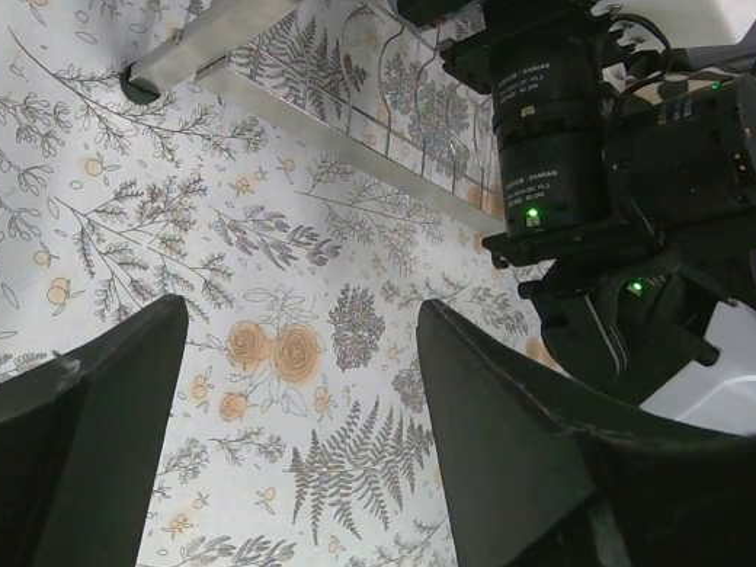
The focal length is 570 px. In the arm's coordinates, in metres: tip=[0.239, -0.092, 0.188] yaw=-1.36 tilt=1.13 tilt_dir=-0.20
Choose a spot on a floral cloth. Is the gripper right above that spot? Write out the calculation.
Floral cloth: at (22, 205)
Spot straight below the gripper: (66, 302)
Error right in the image ≈ -0.024 m
Error up in the image ≈ 0.047 m
Image right, in the arm's axes = (cos(yaw), sin(yaw)) = (cos(-1.36), sin(-1.36)) = (0.209, -0.978)
Image up, in the arm's axes = (-sin(yaw), cos(yaw)) = (0.978, 0.209)
Move = error right * image right + error up * image up = -0.024 * (0.209, -0.978) + 0.047 * (0.978, 0.209) = (0.041, 0.033) m
Target = tip + move = (0.239, -0.092) + (0.041, 0.033) = (0.280, -0.059) m
Distance to move = sqrt(0.041^2 + 0.033^2) = 0.053 m
Lined up (within 0.02 m)? 0.053 >= 0.02, so no
